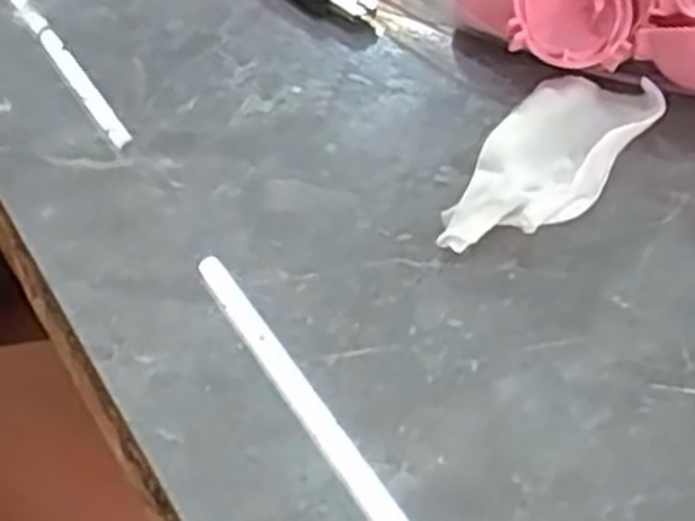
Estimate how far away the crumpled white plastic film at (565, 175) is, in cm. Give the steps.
Edge pixels: (437, 245), (662, 94)
Physical span ≈ 6.3 cm
Apparent span = √((662 − 437)² + (245 − 94)²) = 271 px
Focal length ≈ 980 px
Distance = focal length × physical span / apparent span = 980 × 6.3 / 271 = 22.8 cm
